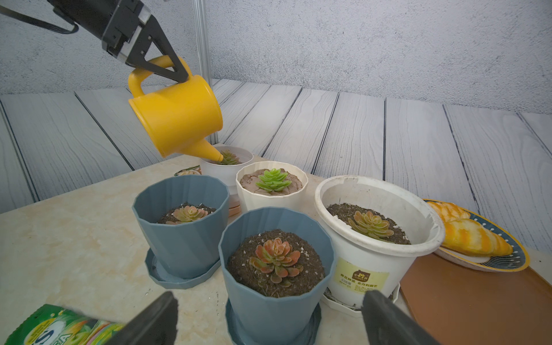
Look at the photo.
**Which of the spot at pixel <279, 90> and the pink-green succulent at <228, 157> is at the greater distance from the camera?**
That would be the spot at pixel <279, 90>.

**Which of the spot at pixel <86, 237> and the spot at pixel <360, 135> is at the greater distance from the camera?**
That would be the spot at pixel <360, 135>.

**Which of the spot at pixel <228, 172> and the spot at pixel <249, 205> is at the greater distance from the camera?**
That would be the spot at pixel <228, 172>.

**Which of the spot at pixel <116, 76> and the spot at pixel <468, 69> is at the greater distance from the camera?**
That would be the spot at pixel <116, 76>.

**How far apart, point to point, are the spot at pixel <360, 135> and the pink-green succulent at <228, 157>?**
About 37.9 cm, straight-line.

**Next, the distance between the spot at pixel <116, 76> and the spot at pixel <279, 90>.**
51.0 cm

